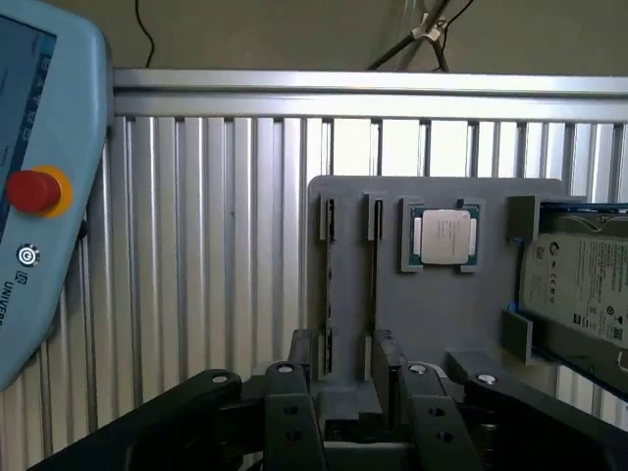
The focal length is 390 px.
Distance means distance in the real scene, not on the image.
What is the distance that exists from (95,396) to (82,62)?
273 mm

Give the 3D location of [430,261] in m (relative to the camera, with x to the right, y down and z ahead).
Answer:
(0.092, 0.017, 0.302)

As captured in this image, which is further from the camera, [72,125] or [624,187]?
[624,187]

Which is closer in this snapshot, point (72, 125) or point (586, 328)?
point (586, 328)

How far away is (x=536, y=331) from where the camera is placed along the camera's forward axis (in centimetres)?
28.8

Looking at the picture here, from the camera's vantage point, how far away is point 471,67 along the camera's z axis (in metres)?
1.11

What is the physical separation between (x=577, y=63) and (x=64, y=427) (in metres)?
1.43

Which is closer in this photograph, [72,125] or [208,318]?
[72,125]

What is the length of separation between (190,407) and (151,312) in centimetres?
26.0

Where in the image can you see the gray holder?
(442, 309)

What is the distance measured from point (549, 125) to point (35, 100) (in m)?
0.39

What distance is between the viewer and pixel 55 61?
0.877 ft

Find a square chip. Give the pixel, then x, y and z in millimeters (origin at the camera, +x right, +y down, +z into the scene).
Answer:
(444, 235), at (102, -3, 300)

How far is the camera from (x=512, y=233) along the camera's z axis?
1.006 feet

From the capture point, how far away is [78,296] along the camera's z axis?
1.069 feet

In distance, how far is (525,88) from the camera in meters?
0.31

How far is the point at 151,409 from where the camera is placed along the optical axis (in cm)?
8.9

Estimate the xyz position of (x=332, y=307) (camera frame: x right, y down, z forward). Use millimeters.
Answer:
(16, 56, 319)

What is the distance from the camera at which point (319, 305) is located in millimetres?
325

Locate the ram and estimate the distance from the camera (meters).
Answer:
(374, 285), 0.314 meters
